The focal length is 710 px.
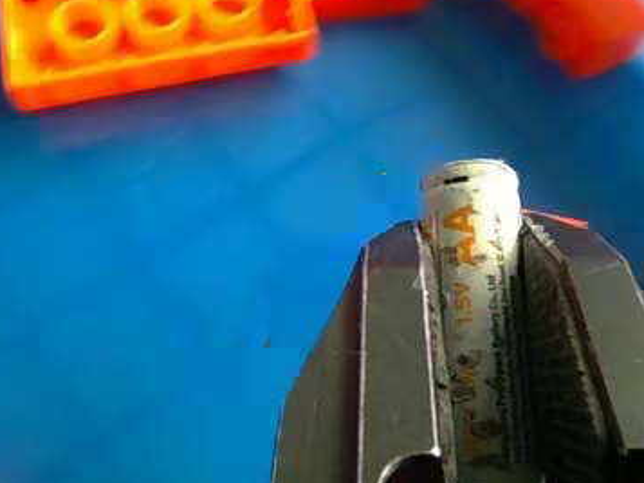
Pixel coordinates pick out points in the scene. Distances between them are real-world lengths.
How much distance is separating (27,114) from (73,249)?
34 millimetres

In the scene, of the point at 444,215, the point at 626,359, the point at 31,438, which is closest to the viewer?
the point at 626,359

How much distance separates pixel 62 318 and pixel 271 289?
40 millimetres

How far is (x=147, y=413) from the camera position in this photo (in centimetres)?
13.3

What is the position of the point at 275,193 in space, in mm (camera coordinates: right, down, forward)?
(-10, -10, 151)

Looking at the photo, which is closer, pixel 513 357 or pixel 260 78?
pixel 513 357

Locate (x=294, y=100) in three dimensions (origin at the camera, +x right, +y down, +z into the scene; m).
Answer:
(-0.006, -0.032, 0.160)

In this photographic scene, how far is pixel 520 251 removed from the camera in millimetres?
89

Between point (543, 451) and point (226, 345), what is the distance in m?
0.075

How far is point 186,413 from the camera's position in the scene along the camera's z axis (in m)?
0.133

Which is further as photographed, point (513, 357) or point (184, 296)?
point (184, 296)

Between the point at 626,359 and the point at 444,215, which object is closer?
the point at 626,359

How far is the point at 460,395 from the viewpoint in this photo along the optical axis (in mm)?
80

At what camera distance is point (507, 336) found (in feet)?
0.271

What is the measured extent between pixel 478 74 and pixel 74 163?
92 mm

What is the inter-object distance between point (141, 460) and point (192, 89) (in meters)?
0.079

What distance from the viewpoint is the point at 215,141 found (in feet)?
0.510

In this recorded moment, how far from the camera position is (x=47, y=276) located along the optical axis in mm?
142

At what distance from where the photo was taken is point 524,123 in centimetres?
15.8

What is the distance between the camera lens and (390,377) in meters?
0.066

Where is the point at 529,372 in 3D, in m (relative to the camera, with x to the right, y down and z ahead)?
(0.024, 0.015, 0.081)

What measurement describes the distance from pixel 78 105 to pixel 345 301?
0.104 m

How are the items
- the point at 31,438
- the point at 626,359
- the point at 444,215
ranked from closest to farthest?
the point at 626,359
the point at 444,215
the point at 31,438
